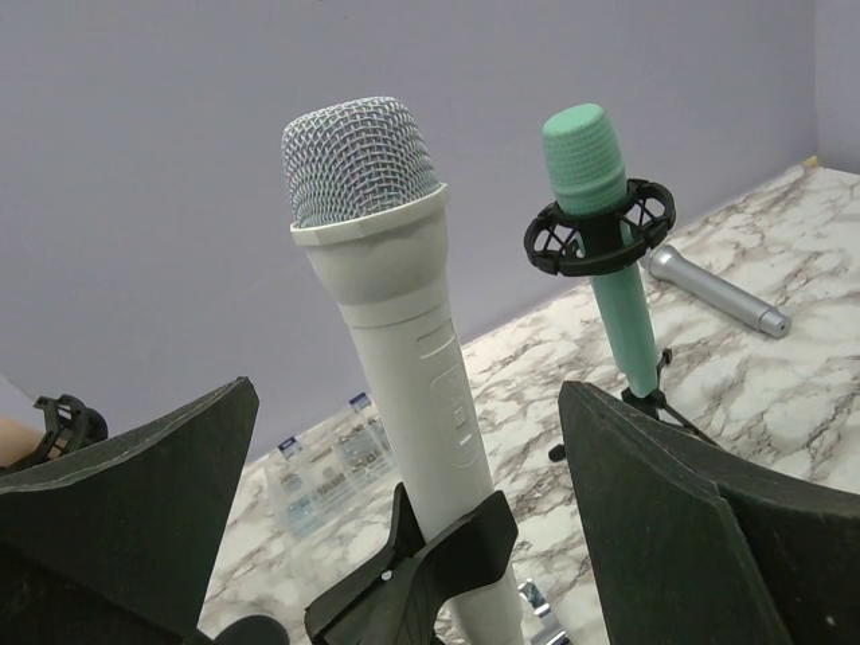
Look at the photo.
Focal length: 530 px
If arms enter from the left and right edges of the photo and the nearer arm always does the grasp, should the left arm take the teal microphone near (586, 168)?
no
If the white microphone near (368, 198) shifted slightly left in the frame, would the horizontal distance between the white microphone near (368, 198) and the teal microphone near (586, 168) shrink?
no
